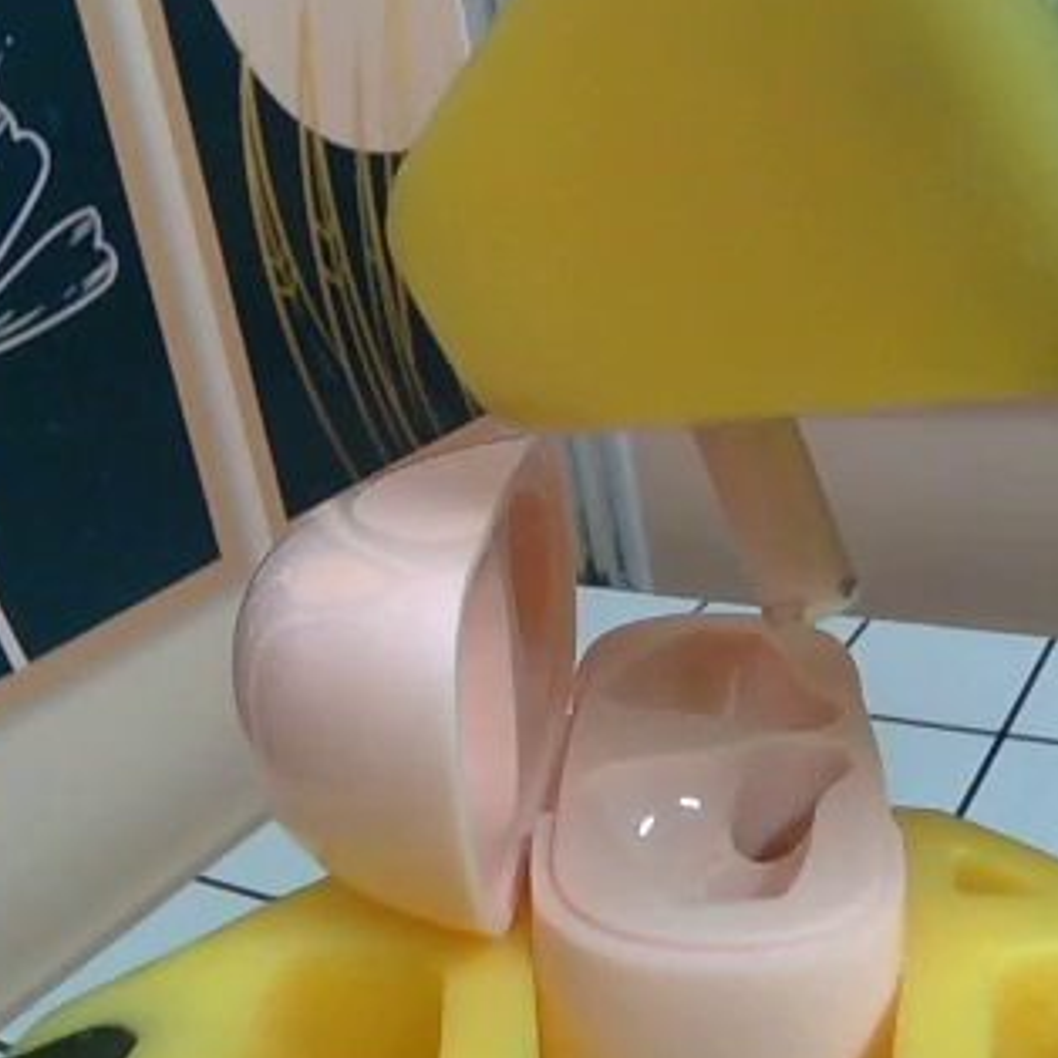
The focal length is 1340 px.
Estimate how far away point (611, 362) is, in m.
0.064
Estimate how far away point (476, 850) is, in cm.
6.6
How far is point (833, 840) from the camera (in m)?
0.070
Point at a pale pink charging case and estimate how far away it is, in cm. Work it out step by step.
Location: (726, 965)
Endpoints: (534, 908), (901, 908)
Size in the image = 901 - 534 = 367 px
Real size: about 1.8 cm
Distance = focal length * real size / size in the image = 1340 * 1.8 / 367 = 6.6 cm
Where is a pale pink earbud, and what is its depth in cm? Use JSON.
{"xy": [776, 517], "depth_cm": 7.9}
